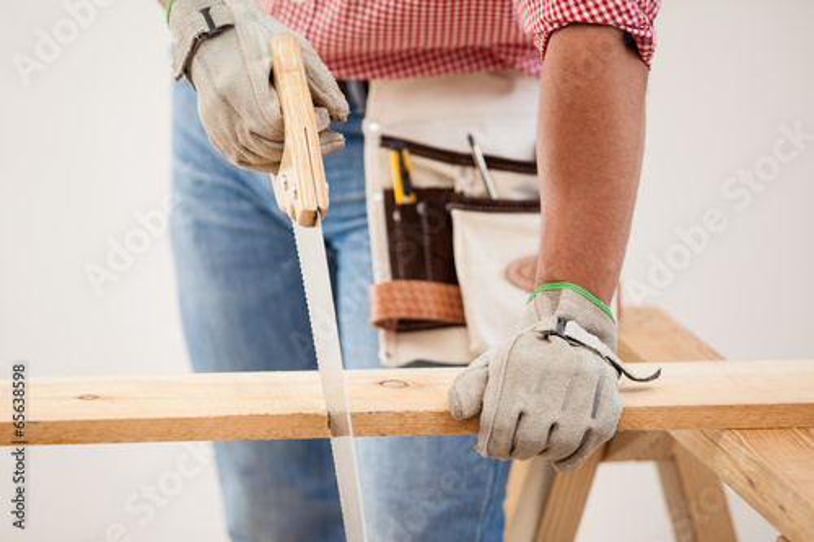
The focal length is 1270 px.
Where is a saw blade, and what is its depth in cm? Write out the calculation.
Location: (329, 371)
Endpoints: (306, 228), (355, 541)
Span in pixels = sqrt((355 - 306)**2 + (541 - 228)**2) = 317 px
True span ~ 25.5 cm
Distance from the camera = focal length * true span / span in pixels = 1270 * 25.5 / 317 = 102.2 cm
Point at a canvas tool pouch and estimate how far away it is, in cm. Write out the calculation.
Location: (450, 212)
Endpoints: (440, 362), (459, 75)
Span in pixels = sqrt((459 - 440)**2 + (362 - 75)**2) = 288 px
True span ~ 28.5 cm
Distance from the camera = focal length * true span / span in pixels = 1270 * 28.5 / 288 = 125.7 cm
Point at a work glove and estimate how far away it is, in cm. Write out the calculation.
Location: (547, 383)
Endpoints: (492, 456), (603, 305)
Span in pixels = sqrt((603 - 492)**2 + (456 - 305)**2) = 187 px
True span ~ 14.5 cm
Distance from the camera = focal length * true span / span in pixels = 1270 * 14.5 / 187 = 98.5 cm
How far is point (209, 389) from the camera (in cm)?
105.7
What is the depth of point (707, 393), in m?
1.067
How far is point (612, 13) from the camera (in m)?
0.995
